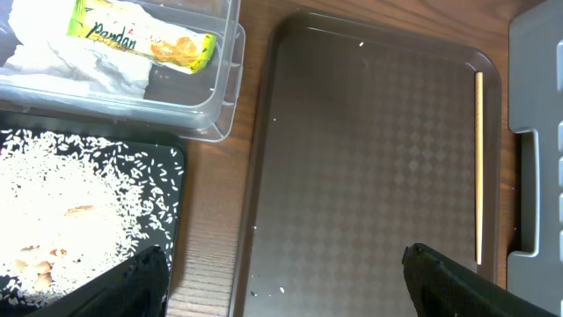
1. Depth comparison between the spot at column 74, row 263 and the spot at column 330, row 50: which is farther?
Probably the spot at column 330, row 50.
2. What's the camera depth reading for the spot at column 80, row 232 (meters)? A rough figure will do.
I'd say 0.28 meters.
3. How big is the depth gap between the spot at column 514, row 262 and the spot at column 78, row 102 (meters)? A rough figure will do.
Around 0.08 meters deeper.
